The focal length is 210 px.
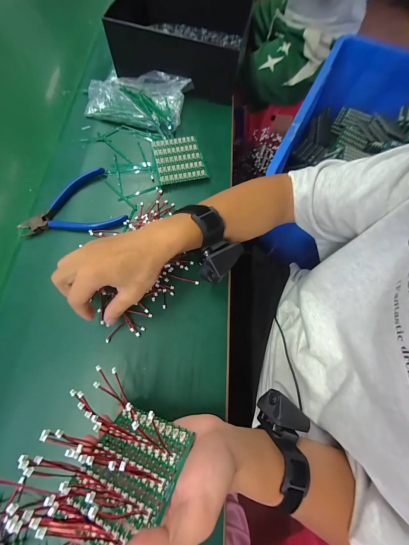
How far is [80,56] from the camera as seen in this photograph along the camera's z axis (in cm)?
98.4

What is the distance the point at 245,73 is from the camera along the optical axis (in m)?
0.77

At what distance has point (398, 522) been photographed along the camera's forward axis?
0.19 m

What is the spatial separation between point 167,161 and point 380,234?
314 mm

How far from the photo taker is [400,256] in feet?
0.76

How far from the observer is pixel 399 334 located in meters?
0.21

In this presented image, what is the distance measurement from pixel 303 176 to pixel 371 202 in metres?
0.09

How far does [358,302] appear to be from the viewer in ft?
0.93

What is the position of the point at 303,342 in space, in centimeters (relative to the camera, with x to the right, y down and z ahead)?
(17.0, 12.0, 37.4)

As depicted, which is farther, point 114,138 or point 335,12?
point 335,12

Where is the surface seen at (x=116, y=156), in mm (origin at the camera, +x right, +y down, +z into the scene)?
(-152, -199, 361)

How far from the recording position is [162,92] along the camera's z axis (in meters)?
0.40

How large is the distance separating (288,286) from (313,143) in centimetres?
50.4

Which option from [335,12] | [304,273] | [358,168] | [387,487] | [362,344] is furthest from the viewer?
[335,12]

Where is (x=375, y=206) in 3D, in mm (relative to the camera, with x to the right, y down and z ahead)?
(185, -72, 231)

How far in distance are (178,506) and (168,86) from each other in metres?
0.57

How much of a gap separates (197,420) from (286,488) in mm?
99

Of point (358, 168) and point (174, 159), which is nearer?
point (358, 168)

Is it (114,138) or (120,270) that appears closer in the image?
(120,270)

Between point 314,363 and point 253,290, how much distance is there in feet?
0.68

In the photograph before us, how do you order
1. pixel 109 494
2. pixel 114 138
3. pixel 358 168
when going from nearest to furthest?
pixel 109 494
pixel 358 168
pixel 114 138

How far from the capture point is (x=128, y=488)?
0.570 ft

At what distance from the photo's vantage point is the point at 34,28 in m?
0.88
